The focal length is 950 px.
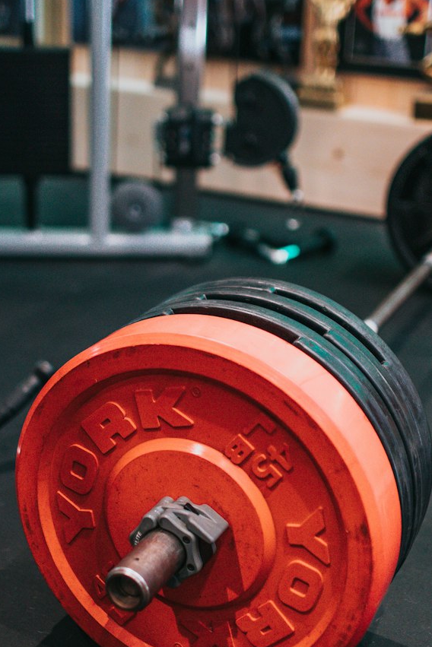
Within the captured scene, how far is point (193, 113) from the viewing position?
374 centimetres

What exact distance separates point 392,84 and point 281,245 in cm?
119

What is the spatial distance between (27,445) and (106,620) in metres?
0.33

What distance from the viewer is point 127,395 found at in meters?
1.50

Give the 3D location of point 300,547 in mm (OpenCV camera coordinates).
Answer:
(126, 334, 1418)

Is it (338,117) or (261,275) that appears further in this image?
(338,117)

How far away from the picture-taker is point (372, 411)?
1.46m

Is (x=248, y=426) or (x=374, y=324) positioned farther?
(x=374, y=324)

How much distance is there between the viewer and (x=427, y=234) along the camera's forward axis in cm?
360

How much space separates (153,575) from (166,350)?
0.33m

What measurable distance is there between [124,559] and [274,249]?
2.77 meters

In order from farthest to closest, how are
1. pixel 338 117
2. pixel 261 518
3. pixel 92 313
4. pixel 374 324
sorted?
pixel 338 117, pixel 92 313, pixel 374 324, pixel 261 518

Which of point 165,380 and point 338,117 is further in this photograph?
point 338,117

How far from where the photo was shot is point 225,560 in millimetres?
1452

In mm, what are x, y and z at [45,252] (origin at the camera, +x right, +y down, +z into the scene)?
(-694, -287, 3883)

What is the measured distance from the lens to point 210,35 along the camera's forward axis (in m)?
4.92

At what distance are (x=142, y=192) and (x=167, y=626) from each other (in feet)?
8.42

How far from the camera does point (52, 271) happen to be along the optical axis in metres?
3.79

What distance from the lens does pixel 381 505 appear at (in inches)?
54.0

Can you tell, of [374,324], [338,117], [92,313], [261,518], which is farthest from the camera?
[338,117]

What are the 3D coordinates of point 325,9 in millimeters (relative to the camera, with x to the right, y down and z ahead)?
(517, -1486, 4538)

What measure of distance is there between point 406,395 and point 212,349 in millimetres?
414

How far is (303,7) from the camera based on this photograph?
187 inches
